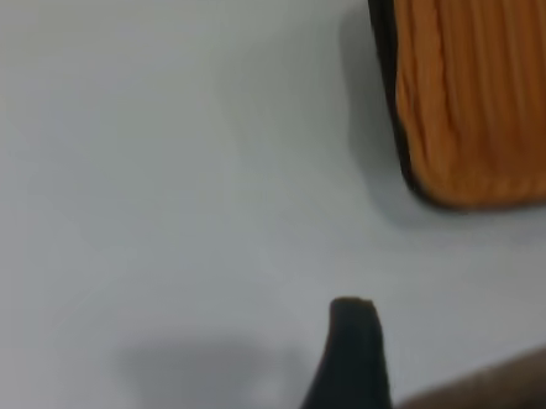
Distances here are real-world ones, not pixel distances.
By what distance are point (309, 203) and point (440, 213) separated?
0.348 feet

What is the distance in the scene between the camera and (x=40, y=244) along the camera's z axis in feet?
1.933

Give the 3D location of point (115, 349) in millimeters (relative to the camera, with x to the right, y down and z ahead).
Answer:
(-119, 109, 579)

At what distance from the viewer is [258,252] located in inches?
23.47

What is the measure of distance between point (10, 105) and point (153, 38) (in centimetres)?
12.6

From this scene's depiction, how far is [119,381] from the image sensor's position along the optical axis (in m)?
0.575

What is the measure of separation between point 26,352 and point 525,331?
38.2 centimetres

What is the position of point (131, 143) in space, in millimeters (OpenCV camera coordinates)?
(-113, -49, 606)

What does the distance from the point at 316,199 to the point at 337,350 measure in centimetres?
50.0

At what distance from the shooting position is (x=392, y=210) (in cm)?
60.7

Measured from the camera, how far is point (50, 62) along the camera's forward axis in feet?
2.016

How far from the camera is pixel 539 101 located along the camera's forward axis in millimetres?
566

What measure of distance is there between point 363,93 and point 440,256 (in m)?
0.147

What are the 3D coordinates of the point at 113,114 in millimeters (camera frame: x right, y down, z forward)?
(-129, -73, 610)

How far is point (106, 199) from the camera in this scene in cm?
59.7

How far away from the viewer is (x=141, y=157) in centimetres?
60.5

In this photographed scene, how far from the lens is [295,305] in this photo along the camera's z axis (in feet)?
1.938

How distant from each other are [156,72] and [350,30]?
6.52 inches
